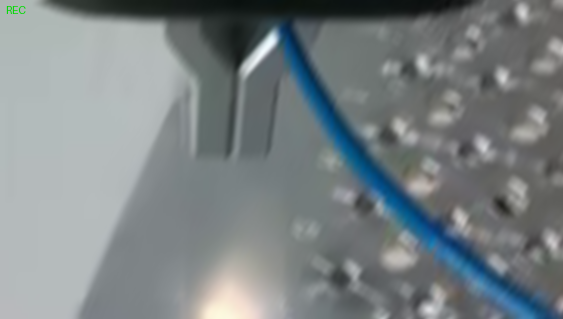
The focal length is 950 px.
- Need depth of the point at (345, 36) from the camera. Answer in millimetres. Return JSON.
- {"estimate_mm": 261}
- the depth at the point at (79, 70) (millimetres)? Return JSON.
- {"estimate_mm": 282}
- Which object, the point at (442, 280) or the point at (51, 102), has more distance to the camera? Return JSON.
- {"estimate": "point at (51, 102)"}
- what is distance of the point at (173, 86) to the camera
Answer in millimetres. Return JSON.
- {"estimate_mm": 270}
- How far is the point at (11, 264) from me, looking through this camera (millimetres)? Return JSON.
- {"estimate_mm": 258}
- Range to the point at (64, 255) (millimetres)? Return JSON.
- {"estimate_mm": 254}
